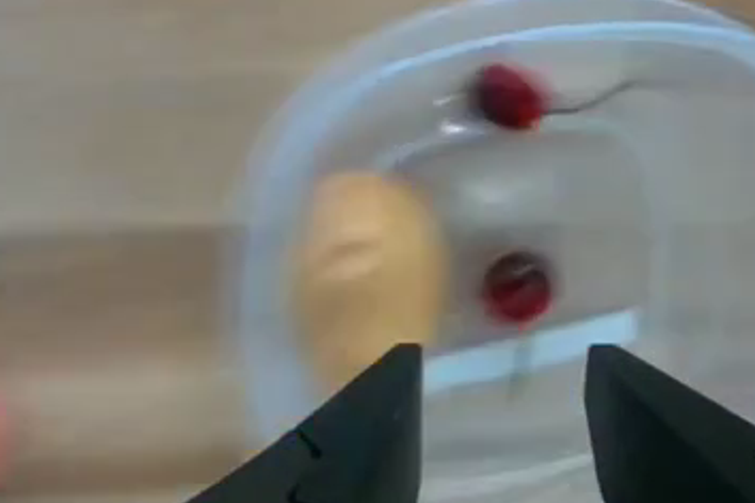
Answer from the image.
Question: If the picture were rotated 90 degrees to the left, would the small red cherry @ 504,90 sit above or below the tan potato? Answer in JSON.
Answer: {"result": "above"}

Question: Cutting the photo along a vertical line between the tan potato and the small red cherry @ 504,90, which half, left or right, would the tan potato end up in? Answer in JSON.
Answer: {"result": "left"}

